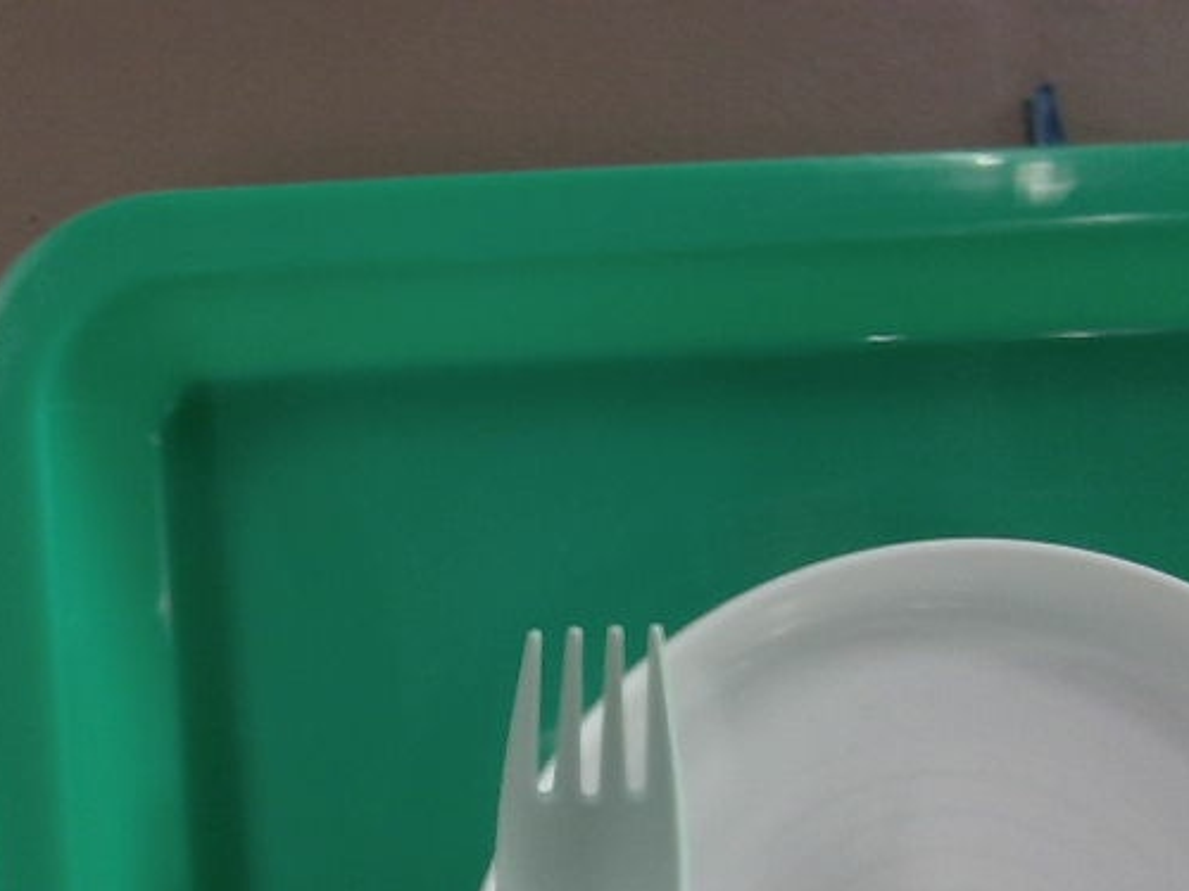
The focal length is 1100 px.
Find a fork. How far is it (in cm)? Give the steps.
Position in the image: (588, 882)
Edge pixels: (496, 890), (682, 878)
Span in pixels = √((682 - 496)² + (890 - 878)²) = 186 px
Real span ≈ 2.5 cm
Depth = focal length × real span / span in pixels = 1100 × 2.5 / 186 = 14.8 cm
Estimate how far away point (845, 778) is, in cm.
20.6
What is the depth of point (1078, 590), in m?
0.20
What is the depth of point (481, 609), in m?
0.21
